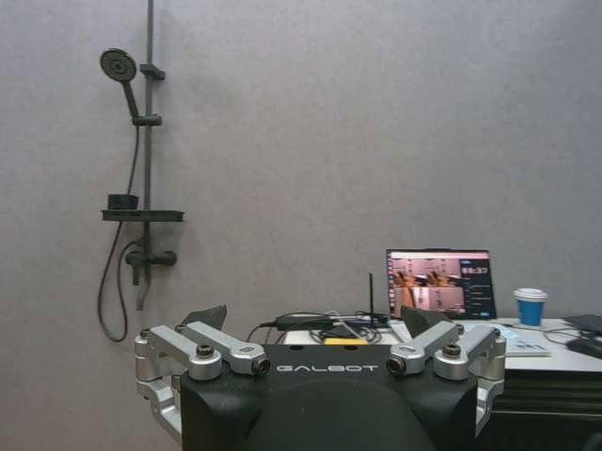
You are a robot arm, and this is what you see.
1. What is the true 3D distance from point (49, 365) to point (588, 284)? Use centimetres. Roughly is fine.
211 centimetres
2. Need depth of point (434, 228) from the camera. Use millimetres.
1382 millimetres
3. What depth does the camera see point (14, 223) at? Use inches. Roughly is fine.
59 inches
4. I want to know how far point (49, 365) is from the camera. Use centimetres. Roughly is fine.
148 centimetres
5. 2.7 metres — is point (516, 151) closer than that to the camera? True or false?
true
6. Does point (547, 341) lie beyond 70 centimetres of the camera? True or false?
true
